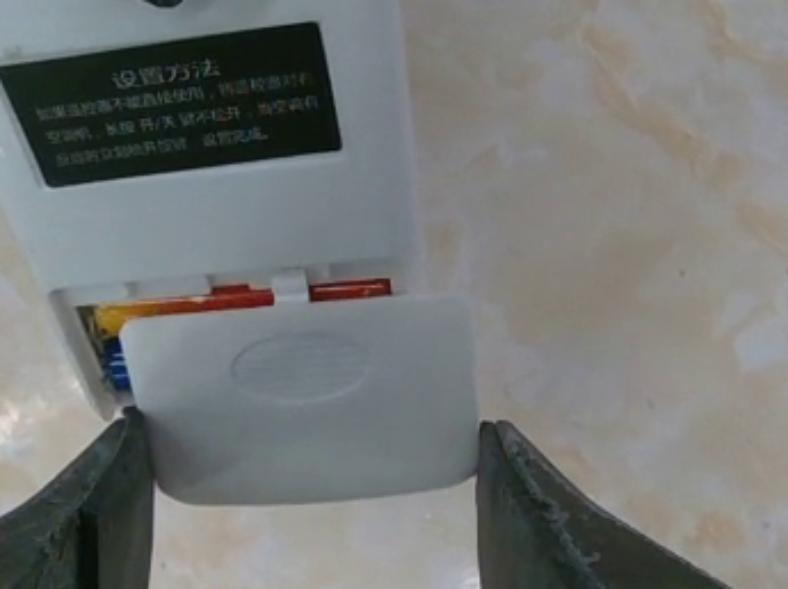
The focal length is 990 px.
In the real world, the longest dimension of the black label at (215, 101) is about 0.036 m.
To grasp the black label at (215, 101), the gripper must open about 0.015 m.
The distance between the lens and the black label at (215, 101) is 0.112 m.
